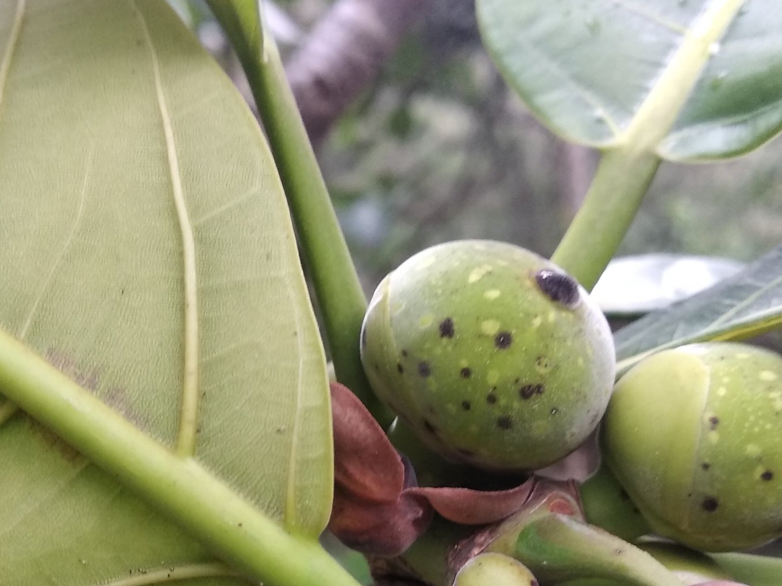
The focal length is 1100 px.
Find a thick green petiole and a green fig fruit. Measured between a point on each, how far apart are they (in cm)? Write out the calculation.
Thick green petiole: at (315, 223), depth ≈ 12.1 cm
Green fig fruit: at (489, 354), depth ≈ 10.5 cm
Offset across the image ≈ 2.3 cm
Depth offset = 12.1 − 10.5 = 1.6 cm
Total distance = √(offset across the image² + depth offset²) = √(2.3² + 1.6²) = 2.8 cm
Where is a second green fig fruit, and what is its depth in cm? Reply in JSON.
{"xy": [725, 445], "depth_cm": 10.8}
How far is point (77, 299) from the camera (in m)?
0.103
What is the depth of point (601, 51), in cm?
14.4
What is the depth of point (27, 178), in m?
0.103
